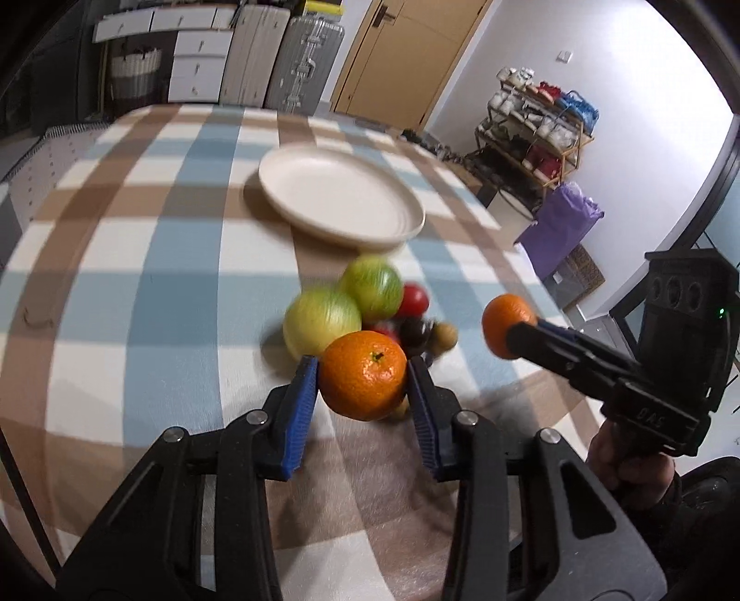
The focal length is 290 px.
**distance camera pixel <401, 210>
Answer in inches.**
13.9 inches.

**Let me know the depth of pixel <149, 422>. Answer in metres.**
0.115 metres.

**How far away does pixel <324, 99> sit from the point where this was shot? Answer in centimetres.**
197.5 centimetres.

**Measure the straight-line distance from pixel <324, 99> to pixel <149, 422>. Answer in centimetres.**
249.9 centimetres.

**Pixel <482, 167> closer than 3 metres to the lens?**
Yes.

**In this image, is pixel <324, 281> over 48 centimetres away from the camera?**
No.

